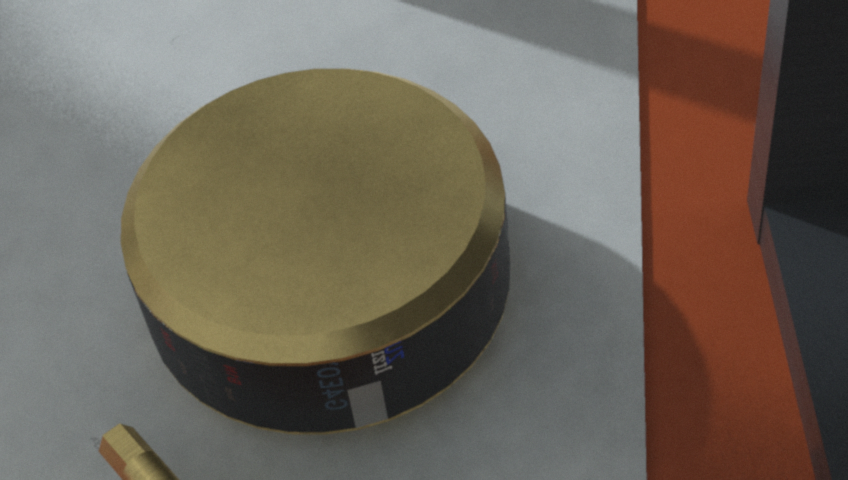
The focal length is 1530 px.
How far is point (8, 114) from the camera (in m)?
0.407
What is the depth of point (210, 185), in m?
0.336
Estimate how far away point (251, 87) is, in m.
0.355
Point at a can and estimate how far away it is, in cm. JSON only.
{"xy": [320, 249], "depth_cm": 32.2}
